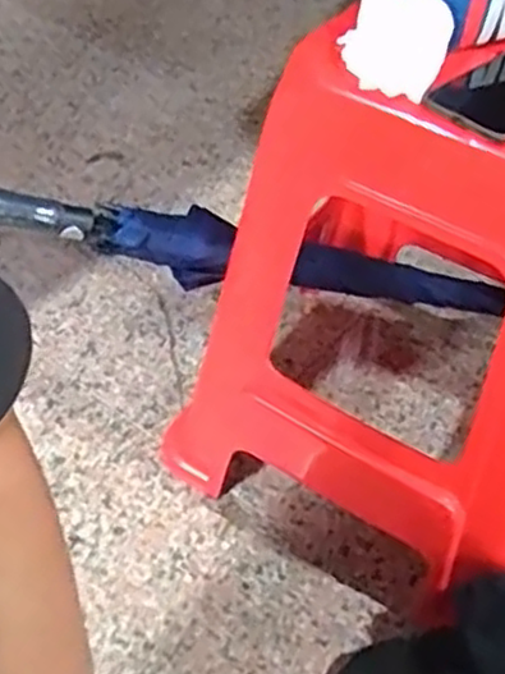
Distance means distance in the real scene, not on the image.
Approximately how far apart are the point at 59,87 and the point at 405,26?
3.119 ft

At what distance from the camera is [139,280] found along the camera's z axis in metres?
1.150

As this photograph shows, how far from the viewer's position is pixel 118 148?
1.344 metres

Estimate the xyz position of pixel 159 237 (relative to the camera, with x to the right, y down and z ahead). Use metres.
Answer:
(-0.089, -0.096, 0.814)

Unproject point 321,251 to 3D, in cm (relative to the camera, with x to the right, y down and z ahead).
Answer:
(7.5, -9.3, 91.3)

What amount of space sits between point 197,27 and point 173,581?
107.4 cm

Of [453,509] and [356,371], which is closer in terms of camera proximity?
[453,509]

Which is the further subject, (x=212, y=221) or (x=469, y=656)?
(x=212, y=221)

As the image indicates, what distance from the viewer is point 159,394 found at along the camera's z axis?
3.370 ft

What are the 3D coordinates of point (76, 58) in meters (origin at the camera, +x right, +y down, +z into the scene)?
(-0.318, -0.501, 1.504)

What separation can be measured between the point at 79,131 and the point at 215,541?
74.8 cm

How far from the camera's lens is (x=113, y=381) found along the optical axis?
103.8 centimetres

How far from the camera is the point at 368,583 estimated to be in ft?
2.914

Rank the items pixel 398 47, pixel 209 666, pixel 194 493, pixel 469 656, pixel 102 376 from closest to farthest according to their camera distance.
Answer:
pixel 398 47
pixel 469 656
pixel 209 666
pixel 194 493
pixel 102 376

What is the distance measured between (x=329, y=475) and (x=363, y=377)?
26.7 cm

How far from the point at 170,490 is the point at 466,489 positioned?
12.95 inches

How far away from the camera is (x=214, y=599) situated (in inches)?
34.20

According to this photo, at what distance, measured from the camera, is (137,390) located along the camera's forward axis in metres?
1.029

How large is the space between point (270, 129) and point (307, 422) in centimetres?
27.8

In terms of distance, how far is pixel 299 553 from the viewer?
35.79 inches

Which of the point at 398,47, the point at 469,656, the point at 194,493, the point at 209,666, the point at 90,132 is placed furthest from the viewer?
the point at 90,132

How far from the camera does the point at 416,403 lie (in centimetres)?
103.8
